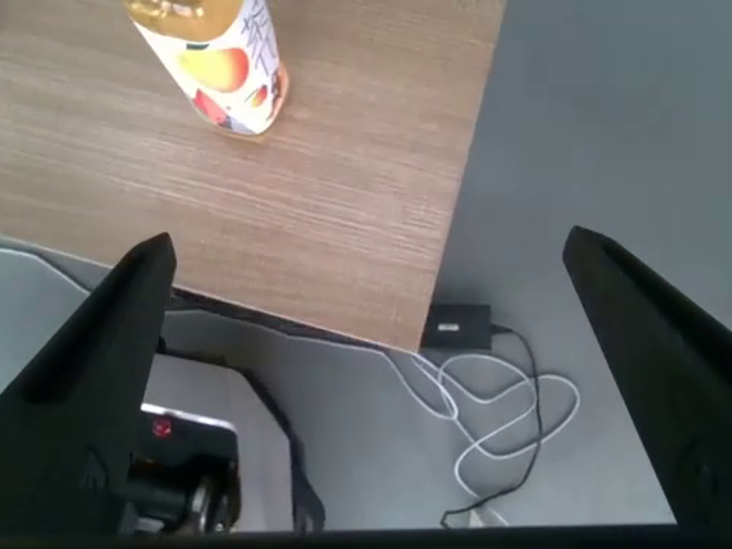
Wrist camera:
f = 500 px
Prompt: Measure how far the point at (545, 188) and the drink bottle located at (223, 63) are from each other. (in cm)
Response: 97.8 cm

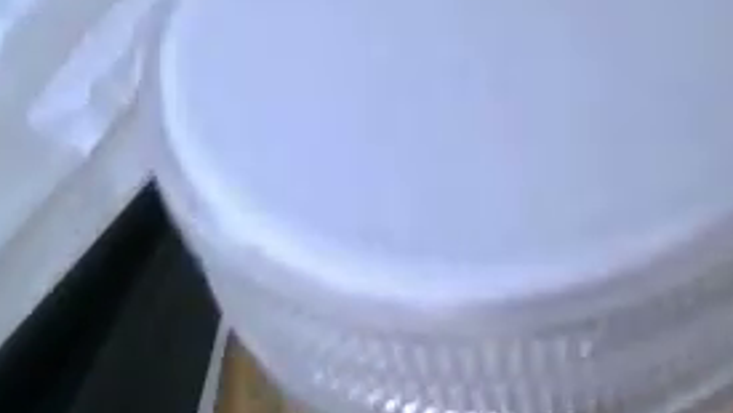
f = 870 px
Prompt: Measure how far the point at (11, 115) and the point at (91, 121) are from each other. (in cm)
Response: 1.8 cm

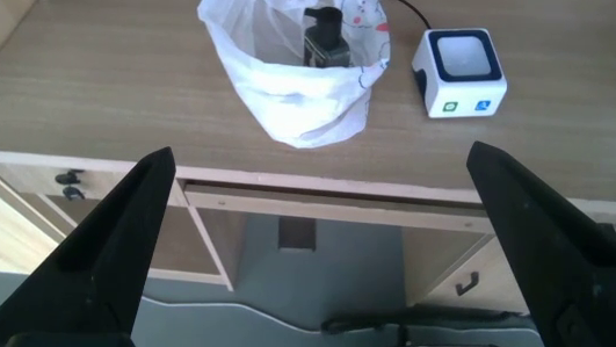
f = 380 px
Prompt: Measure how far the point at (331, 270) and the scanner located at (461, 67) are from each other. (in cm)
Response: 77.3 cm

